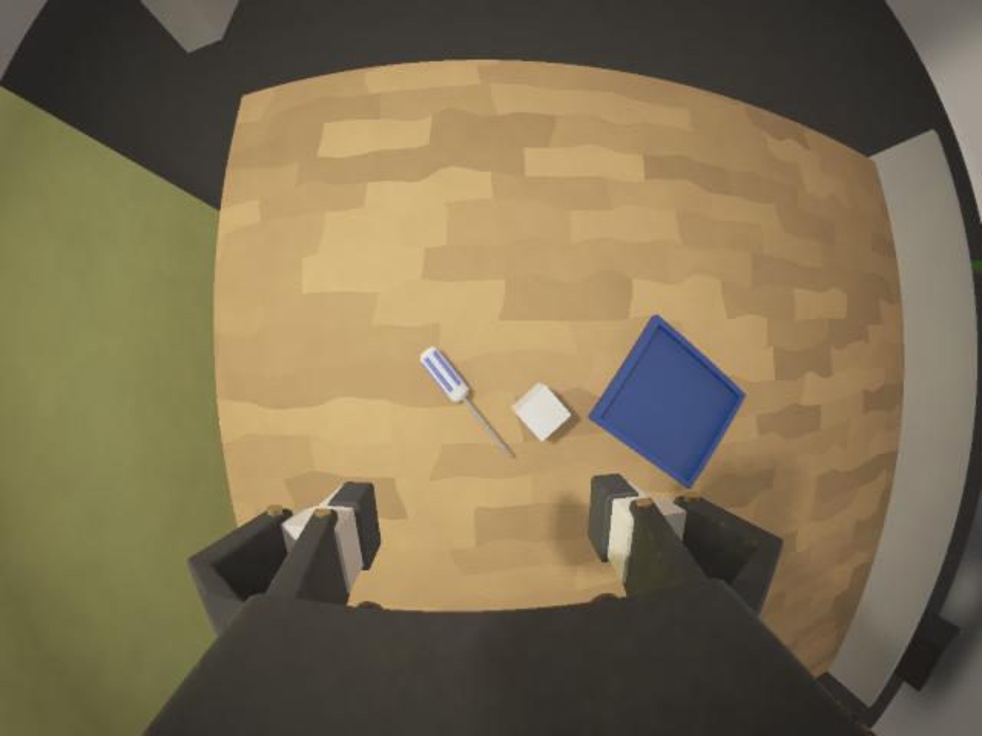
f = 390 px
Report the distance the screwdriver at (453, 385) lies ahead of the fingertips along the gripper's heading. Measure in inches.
7.7 inches
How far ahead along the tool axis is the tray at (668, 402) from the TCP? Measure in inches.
8.4 inches
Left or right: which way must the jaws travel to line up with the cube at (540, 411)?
Right
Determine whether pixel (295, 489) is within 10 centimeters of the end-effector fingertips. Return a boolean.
False
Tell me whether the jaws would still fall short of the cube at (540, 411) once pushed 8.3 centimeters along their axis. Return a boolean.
True
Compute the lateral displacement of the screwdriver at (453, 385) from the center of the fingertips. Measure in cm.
2.2 centimeters to the left
